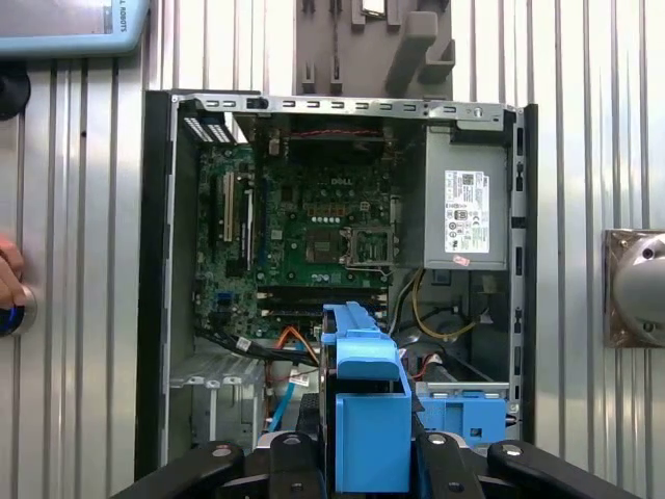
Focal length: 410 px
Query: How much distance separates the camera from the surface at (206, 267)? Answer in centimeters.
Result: About 51.8 cm.
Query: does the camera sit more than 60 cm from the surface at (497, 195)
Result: No.
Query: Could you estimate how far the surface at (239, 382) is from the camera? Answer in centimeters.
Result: Looks like 37.8 cm.
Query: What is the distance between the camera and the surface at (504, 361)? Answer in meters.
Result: Roughly 0.391 m.
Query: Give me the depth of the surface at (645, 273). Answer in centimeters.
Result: I'd estimate 50.5 cm.
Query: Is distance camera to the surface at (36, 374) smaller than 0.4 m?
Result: No.
